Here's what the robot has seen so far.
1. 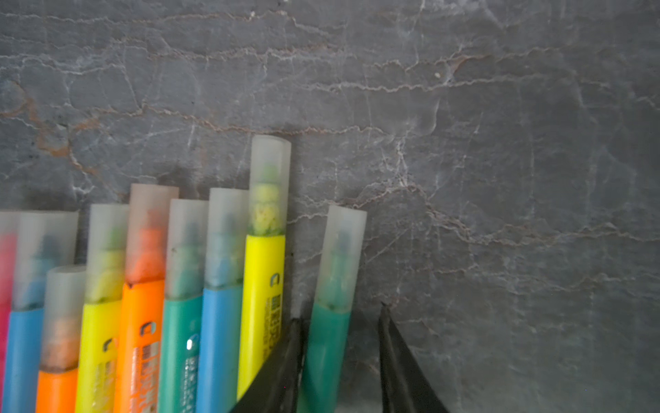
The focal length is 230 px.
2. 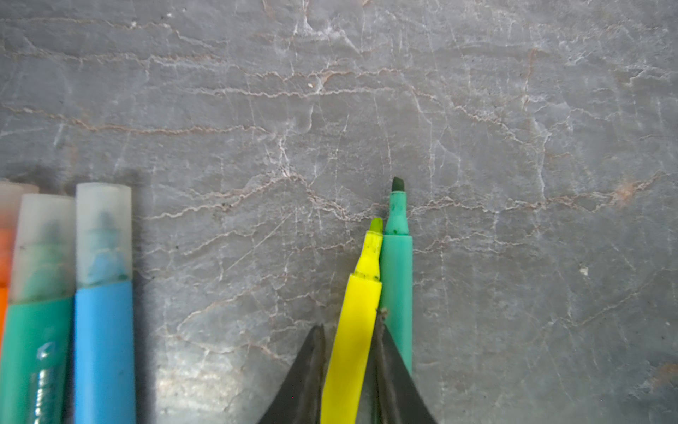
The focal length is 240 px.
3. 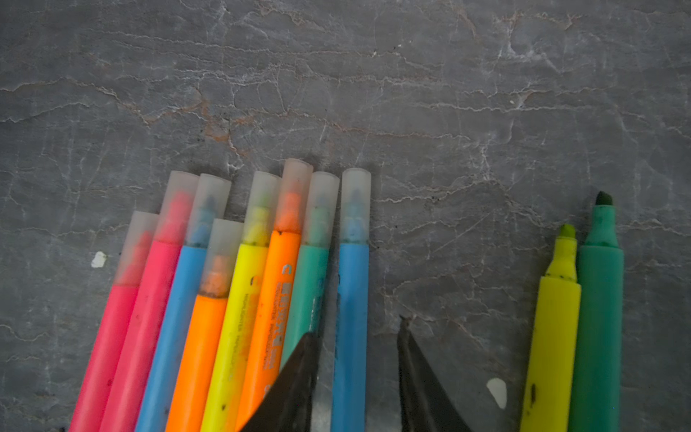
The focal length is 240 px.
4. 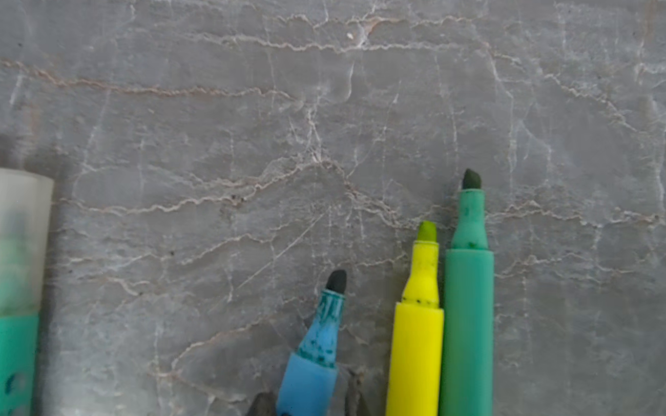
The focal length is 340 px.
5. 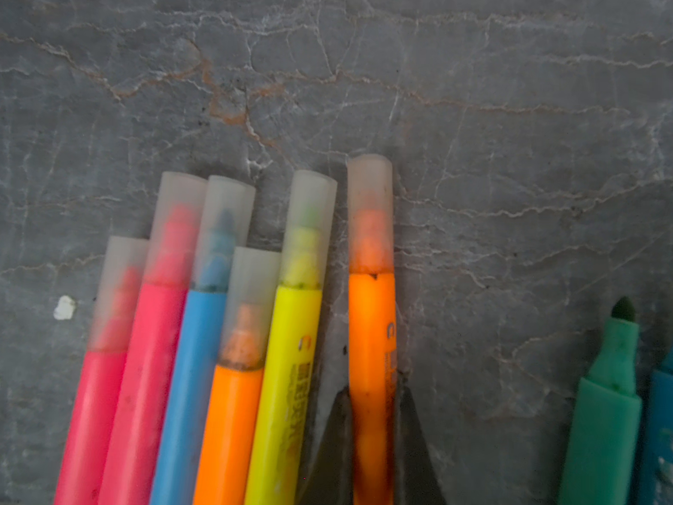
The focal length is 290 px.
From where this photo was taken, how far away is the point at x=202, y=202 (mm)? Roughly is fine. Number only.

102

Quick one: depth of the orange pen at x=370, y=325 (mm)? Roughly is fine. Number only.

84

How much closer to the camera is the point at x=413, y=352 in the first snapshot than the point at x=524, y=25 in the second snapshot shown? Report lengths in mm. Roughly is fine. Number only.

55

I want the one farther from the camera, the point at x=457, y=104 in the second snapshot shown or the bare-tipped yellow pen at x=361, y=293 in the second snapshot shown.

point at x=457, y=104 in the second snapshot shown

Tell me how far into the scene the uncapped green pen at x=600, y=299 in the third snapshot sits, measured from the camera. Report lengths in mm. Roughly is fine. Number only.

109

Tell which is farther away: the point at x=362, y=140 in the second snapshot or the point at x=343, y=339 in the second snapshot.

point at x=362, y=140 in the second snapshot

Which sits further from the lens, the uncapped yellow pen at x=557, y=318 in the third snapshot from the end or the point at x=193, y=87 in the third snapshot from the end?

point at x=193, y=87 in the third snapshot from the end

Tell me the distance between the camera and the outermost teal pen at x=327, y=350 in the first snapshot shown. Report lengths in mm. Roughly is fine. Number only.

85

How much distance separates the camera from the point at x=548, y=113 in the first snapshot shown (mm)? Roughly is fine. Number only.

96

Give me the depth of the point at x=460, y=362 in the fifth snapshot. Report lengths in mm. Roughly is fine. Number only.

95

